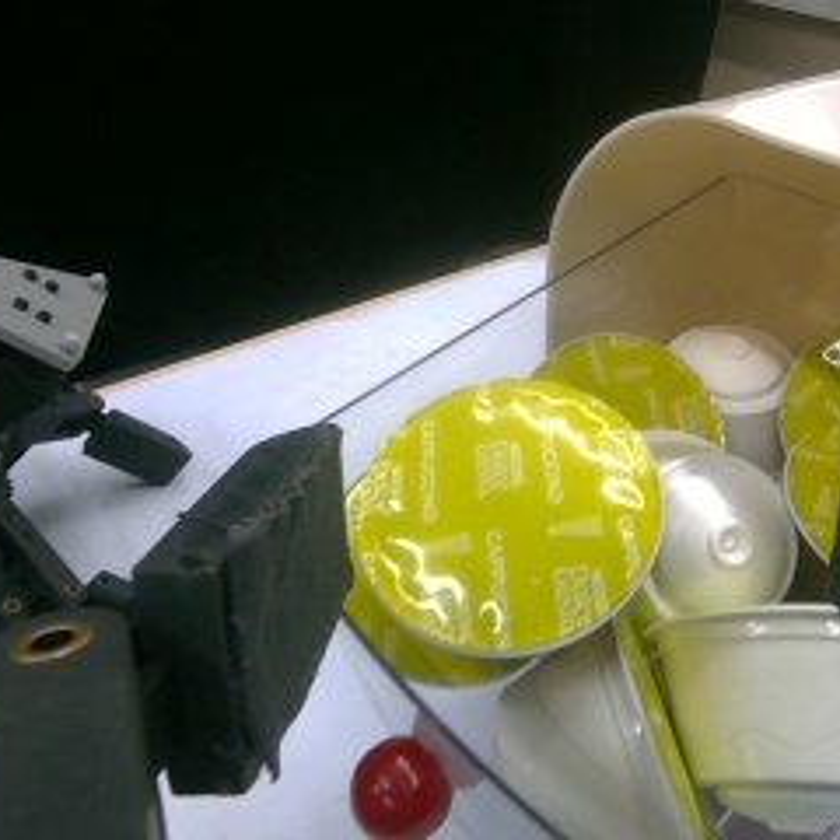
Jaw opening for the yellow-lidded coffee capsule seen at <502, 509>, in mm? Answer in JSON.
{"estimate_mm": 53}
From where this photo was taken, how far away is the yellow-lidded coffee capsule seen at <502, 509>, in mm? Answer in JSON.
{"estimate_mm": 132}
